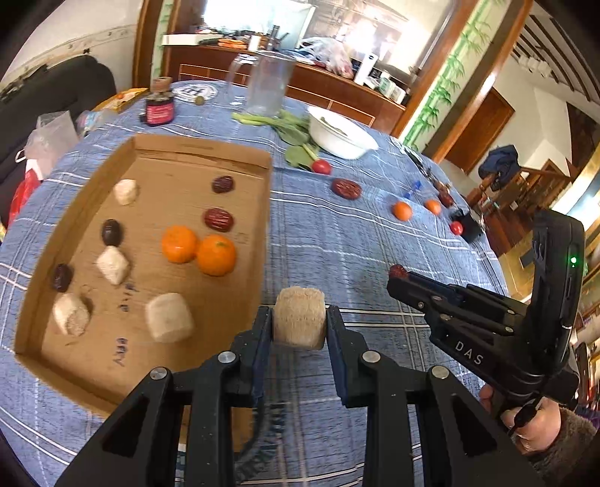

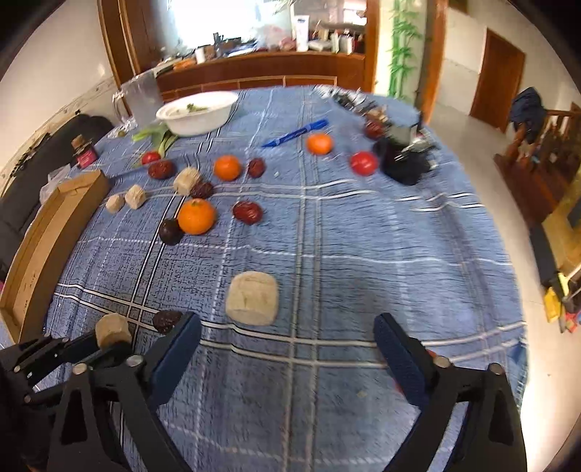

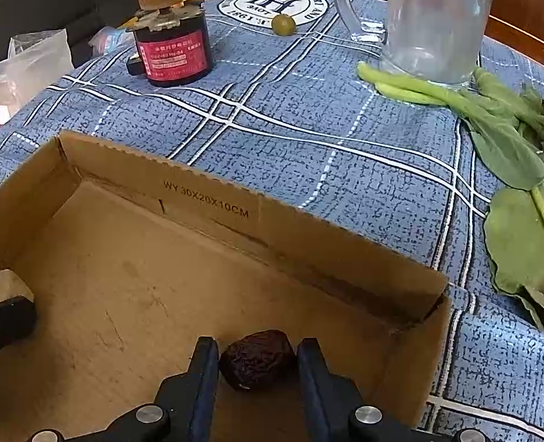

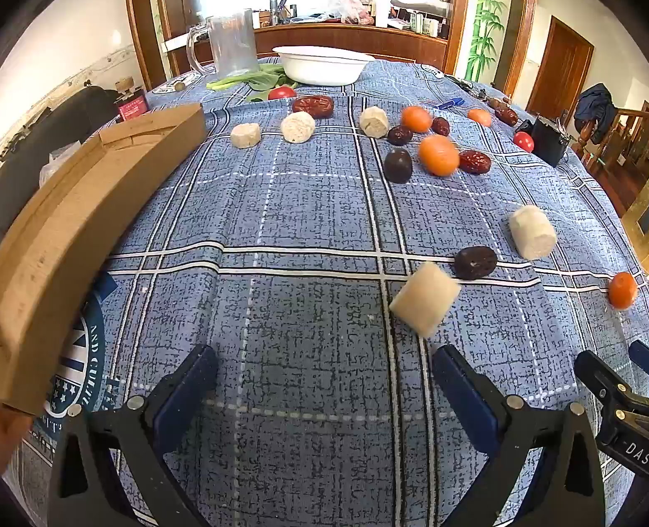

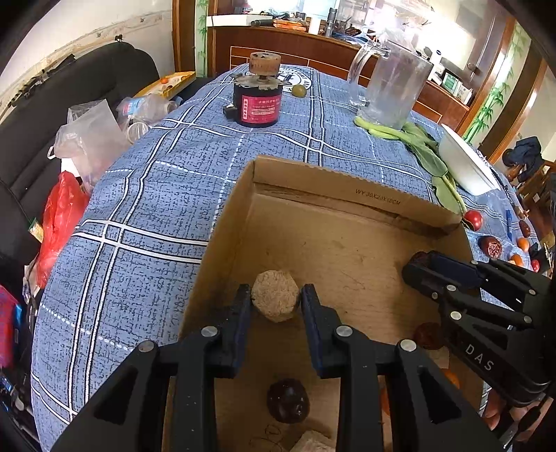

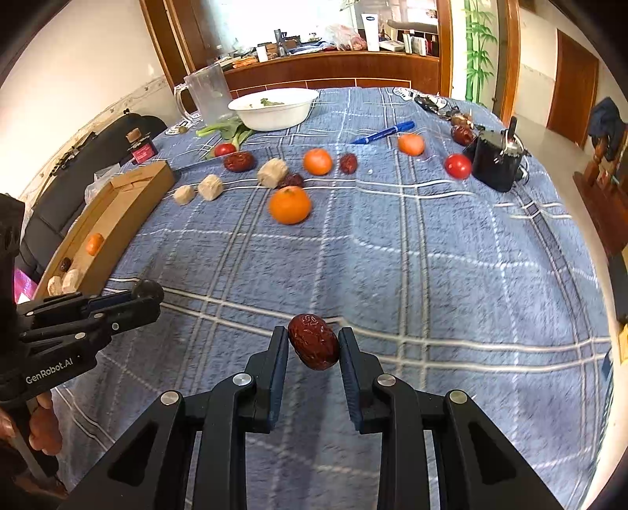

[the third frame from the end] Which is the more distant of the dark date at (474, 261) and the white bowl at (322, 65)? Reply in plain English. The white bowl is farther.
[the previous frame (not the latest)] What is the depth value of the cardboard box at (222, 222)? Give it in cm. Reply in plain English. 11.5 centimeters.
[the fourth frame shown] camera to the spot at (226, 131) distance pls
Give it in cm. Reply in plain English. About 23.3 centimeters from the camera.
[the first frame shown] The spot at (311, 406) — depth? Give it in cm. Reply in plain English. 15.6 centimeters from the camera.
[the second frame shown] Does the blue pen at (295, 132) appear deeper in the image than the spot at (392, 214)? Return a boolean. True
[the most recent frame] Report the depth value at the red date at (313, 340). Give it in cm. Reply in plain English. I'd estimate 10.9 centimeters.
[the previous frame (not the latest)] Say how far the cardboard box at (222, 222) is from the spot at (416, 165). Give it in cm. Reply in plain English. approx 26.7 centimeters
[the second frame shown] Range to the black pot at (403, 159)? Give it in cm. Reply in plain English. Roughly 19.7 centimeters from the viewpoint.
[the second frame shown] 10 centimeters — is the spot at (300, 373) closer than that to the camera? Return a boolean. False
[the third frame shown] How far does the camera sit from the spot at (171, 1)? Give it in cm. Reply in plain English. Roughly 20.7 centimeters.
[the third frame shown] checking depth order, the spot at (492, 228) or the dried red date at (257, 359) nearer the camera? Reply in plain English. It's the dried red date at (257, 359).
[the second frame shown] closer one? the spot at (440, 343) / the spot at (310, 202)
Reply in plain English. Should be the spot at (440, 343).
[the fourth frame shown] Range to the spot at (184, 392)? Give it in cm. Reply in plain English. 7.4 centimeters or so.
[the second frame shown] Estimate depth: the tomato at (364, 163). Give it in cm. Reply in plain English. It's 22.6 centimeters away.
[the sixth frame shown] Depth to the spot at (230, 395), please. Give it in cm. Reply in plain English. I'd estimate 6.6 centimeters.
